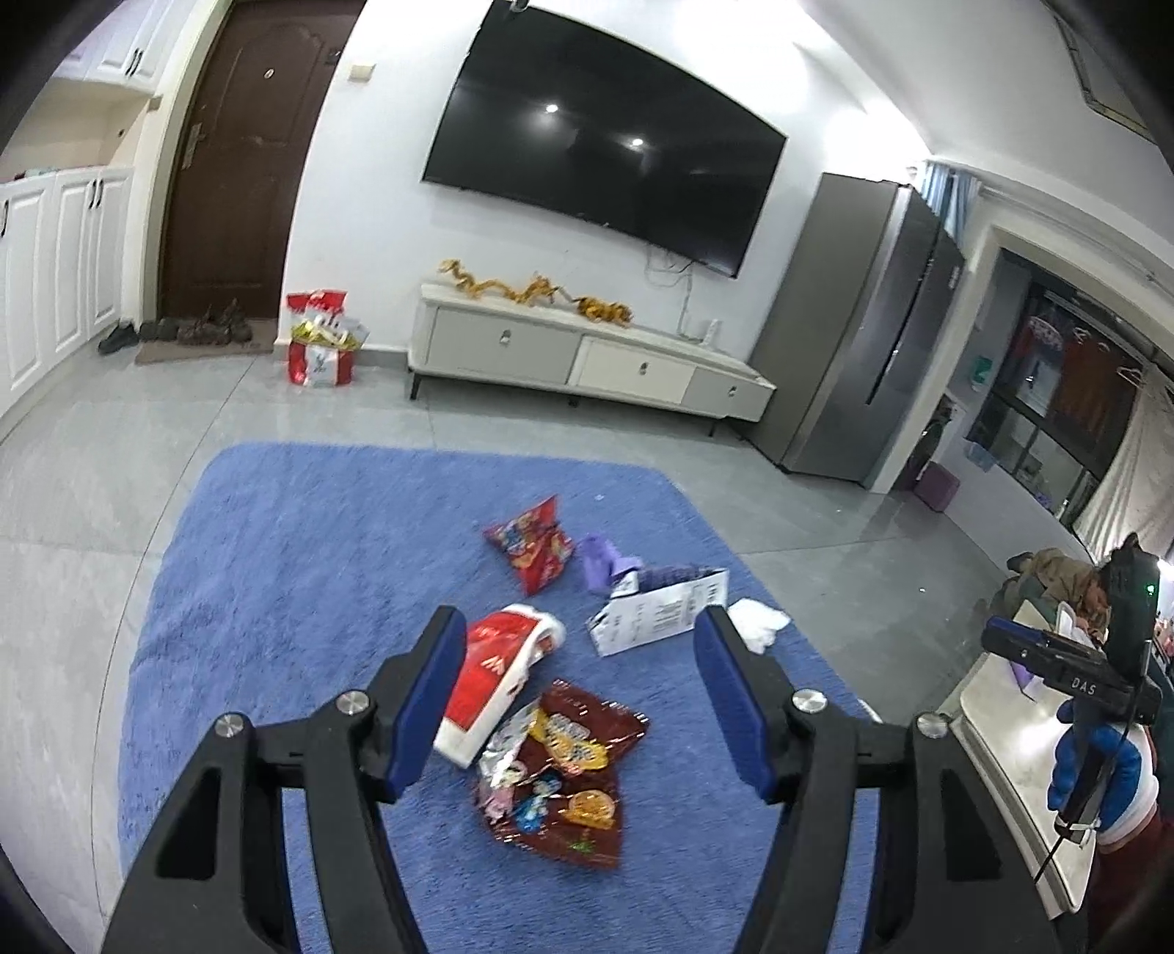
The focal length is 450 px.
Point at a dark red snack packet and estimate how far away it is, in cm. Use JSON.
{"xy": [536, 544], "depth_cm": 36.1}
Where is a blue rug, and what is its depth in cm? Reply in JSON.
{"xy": [307, 564], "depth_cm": 31.3}
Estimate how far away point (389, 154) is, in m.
1.231
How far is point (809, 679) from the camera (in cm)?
37.2
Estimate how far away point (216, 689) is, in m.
0.200
